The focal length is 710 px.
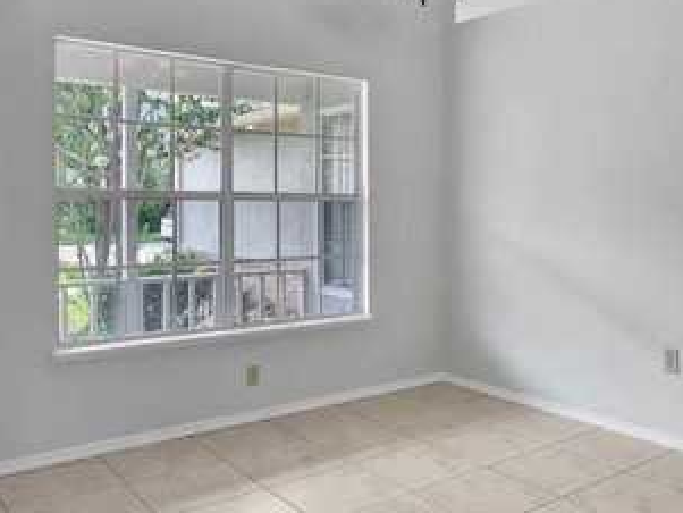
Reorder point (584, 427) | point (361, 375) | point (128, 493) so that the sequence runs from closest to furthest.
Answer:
point (128, 493) → point (584, 427) → point (361, 375)

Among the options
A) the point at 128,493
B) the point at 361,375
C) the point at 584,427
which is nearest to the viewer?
the point at 128,493

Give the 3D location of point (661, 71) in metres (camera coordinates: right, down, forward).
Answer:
(1.70, -0.98, 3.64)

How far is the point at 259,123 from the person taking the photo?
4.57 meters

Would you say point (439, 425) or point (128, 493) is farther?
point (439, 425)

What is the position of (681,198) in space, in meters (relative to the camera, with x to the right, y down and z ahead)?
(1.80, -0.31, 3.55)

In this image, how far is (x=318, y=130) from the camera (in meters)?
4.82

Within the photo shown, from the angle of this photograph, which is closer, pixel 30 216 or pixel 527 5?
pixel 30 216

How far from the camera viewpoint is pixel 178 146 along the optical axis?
426 centimetres

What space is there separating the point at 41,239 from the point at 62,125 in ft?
1.98

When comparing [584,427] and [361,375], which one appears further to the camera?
[361,375]

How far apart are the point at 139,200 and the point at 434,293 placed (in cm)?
212

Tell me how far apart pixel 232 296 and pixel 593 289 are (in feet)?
7.10

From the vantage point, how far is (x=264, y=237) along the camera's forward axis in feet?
15.0

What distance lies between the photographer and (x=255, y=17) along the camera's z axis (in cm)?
441

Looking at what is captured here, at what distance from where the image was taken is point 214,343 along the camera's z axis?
168 inches

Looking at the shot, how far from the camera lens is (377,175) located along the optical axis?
4.90m

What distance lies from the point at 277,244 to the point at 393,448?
1553mm

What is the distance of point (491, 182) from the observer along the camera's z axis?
479 cm

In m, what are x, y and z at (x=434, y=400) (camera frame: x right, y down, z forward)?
(0.65, 0.98, 4.72)

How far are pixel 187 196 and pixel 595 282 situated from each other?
7.92ft

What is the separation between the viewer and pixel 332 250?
487 centimetres

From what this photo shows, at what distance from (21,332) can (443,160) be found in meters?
2.93
